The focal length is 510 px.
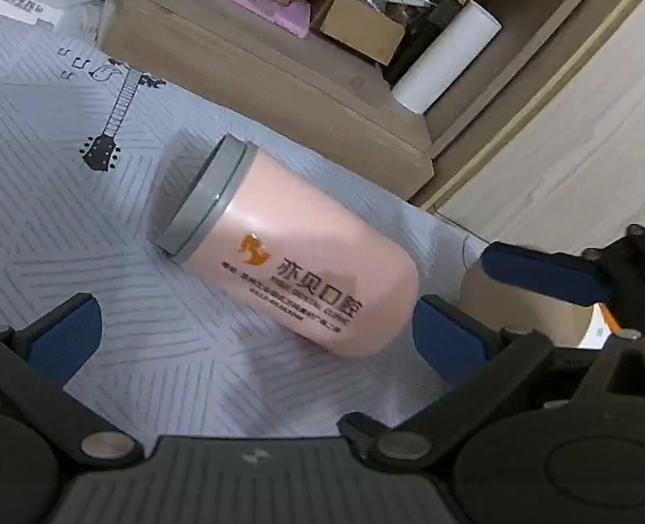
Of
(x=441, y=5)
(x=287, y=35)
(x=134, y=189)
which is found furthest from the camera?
(x=441, y=5)

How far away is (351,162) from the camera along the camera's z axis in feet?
2.120

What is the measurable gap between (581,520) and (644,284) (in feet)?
0.482

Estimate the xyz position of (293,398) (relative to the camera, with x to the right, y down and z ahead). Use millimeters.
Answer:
(-12, 62, 223)

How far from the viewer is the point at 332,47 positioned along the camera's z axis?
656mm

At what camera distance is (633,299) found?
0.158 meters

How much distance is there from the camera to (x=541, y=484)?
0.056 meters

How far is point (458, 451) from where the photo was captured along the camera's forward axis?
68 mm

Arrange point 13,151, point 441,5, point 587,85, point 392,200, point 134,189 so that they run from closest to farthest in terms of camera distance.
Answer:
1. point 13,151
2. point 134,189
3. point 392,200
4. point 587,85
5. point 441,5

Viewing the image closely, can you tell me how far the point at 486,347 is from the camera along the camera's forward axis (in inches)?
4.44

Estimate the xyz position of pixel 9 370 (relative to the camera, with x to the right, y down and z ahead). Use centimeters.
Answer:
(-5.3, 2.1, 7.4)

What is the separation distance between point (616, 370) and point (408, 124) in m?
0.615

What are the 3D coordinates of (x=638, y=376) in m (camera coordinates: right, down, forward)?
(0.063, 0.025, 0.084)

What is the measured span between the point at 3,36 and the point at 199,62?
343mm

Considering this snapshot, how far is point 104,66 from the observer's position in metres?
0.254

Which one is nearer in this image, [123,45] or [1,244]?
[1,244]

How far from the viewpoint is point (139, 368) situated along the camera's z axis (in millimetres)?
185

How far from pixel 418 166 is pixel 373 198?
12.92 inches

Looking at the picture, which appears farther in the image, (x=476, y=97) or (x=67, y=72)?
(x=476, y=97)

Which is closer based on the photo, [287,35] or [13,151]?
[13,151]

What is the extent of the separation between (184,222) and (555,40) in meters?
0.538

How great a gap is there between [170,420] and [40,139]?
0.141m

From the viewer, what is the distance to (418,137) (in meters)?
0.658
